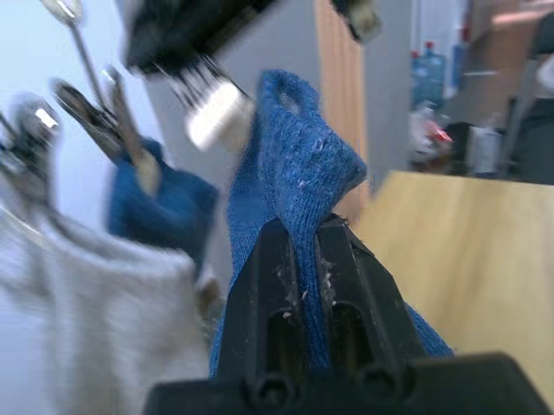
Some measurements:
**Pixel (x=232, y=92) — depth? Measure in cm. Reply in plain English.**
It's roughly 12.9 cm from the lens.

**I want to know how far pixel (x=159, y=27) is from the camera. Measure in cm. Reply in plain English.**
11.9 cm or so.

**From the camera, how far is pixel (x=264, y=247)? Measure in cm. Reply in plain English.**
7.8 cm.

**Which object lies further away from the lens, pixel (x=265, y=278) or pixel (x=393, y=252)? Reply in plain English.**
Pixel (x=393, y=252), it's more distant.

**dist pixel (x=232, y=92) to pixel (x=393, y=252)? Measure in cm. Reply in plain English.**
It comes to 29.8 cm.

